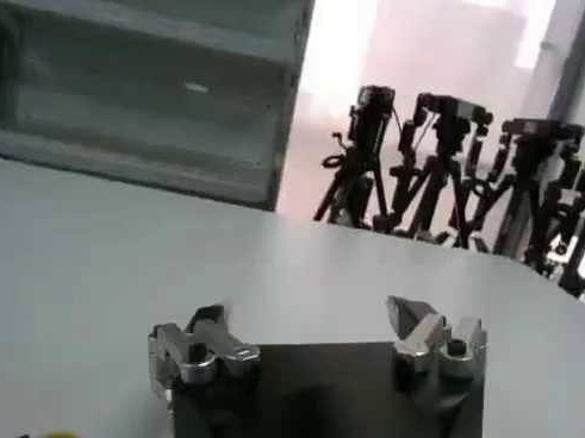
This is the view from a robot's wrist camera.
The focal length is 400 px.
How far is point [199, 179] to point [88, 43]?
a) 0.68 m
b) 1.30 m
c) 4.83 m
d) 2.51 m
a
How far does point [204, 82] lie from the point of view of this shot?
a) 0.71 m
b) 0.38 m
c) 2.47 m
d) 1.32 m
d
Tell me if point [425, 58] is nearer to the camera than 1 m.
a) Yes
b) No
b
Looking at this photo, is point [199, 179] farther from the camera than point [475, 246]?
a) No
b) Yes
a
